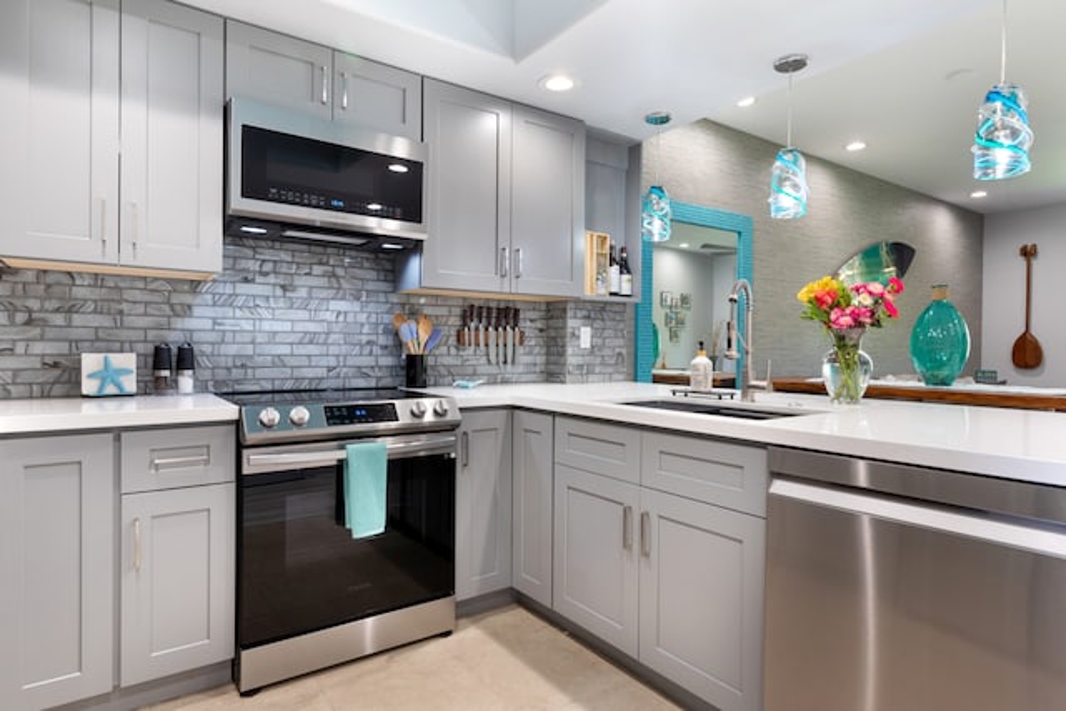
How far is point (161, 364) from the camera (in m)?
2.29
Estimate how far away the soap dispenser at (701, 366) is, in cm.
247.1
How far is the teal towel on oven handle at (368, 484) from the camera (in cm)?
210.0
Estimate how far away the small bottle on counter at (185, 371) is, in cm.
233.0
